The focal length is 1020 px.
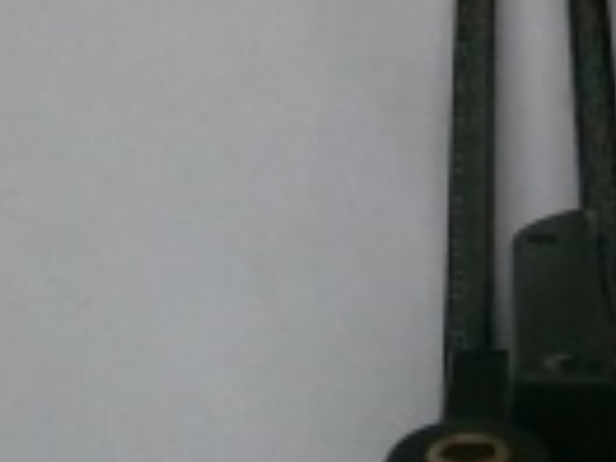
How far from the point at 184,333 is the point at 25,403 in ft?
0.06

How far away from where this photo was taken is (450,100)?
0.12m

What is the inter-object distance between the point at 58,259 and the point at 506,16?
0.06 m

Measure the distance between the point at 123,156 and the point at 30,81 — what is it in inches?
0.63

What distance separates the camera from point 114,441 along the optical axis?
11.2 centimetres

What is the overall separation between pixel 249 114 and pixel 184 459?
0.04 meters

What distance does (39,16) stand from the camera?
0.438ft

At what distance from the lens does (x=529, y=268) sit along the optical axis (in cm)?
8.4

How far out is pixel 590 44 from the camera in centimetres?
11.6

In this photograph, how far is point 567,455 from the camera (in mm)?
71

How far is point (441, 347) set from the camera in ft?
0.35

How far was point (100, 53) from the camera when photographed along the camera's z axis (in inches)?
5.11

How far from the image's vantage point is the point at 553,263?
0.08 metres

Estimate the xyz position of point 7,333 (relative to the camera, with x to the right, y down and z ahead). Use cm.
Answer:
(-3.2, 1.1, 11.9)

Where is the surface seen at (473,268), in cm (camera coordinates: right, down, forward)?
(1.8, 0.4, 10.8)

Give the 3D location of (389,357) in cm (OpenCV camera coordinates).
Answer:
(0.9, 1.4, 11.0)

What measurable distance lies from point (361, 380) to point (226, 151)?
0.03m
